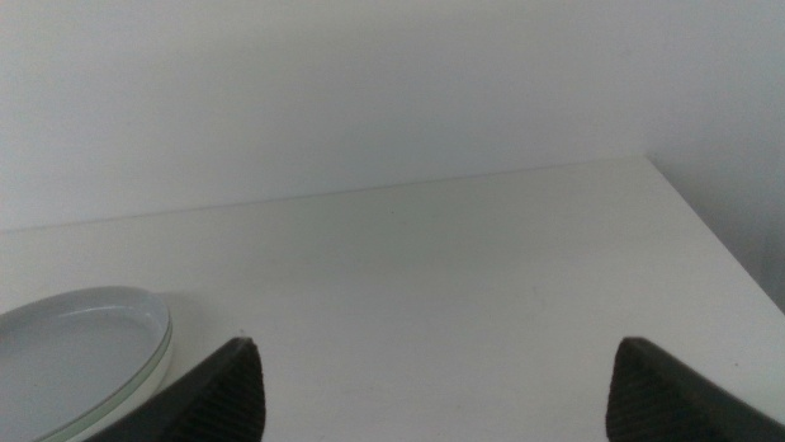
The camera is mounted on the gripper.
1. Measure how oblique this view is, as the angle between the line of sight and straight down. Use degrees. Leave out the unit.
64
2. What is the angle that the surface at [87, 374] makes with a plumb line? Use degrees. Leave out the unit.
89
